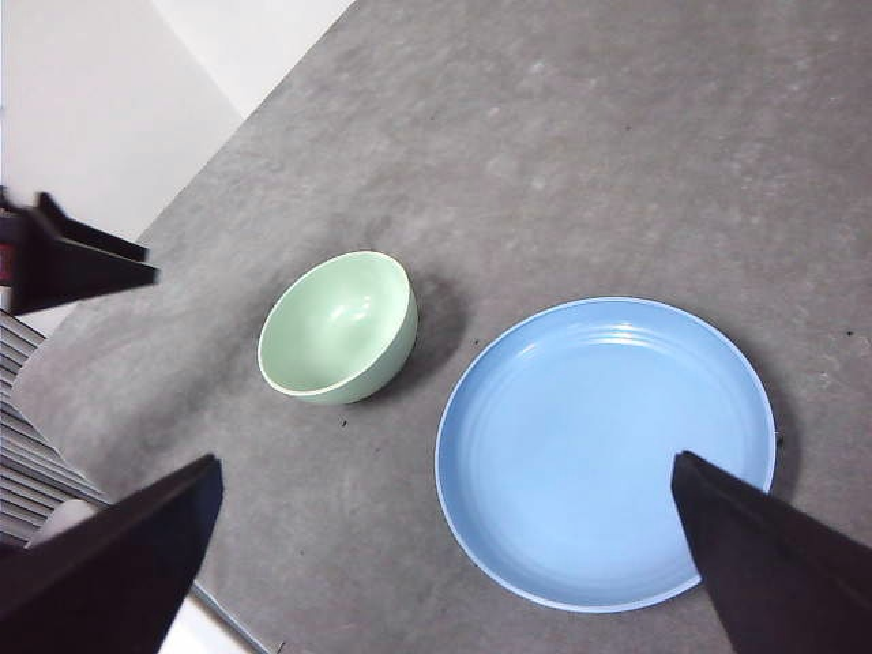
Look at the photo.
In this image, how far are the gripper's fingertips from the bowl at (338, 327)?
Approx. 43.5 cm

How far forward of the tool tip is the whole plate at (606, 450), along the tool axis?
Approx. 22.0 cm

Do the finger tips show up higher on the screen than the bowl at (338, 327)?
No

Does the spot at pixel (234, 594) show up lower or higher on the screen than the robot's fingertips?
Lower

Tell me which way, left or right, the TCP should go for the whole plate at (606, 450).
Right

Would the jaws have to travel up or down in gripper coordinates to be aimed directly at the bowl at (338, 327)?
Down

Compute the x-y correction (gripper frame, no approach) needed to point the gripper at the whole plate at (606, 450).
Right 9.8 cm, down 13.6 cm

